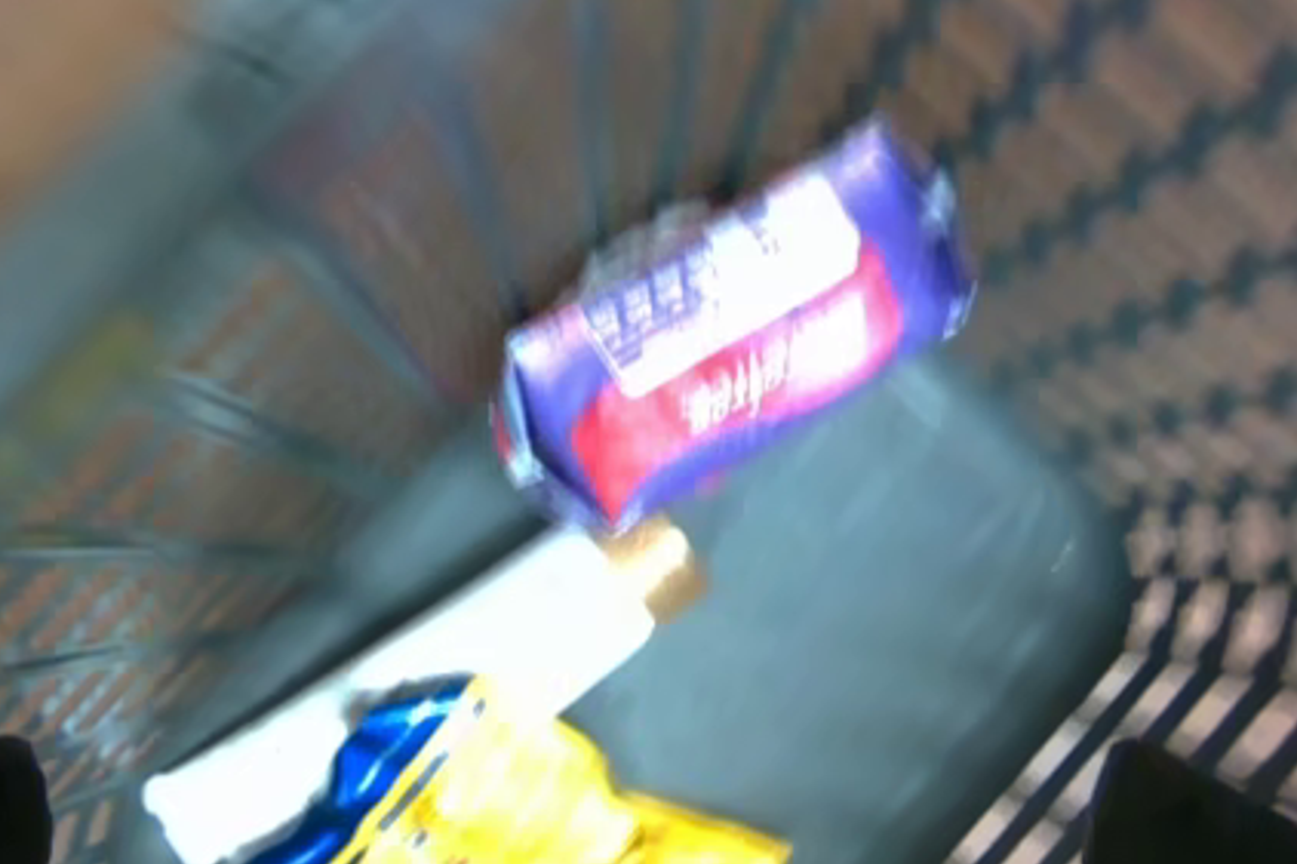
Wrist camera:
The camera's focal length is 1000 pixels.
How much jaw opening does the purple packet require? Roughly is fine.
6 cm

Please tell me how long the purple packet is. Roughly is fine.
14 cm

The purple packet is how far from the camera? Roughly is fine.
26 cm

